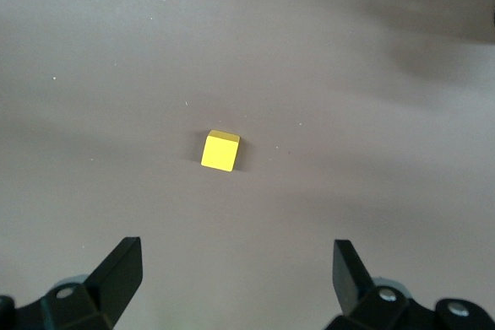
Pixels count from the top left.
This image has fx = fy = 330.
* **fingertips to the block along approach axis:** 34 cm
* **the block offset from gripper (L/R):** left 5 cm
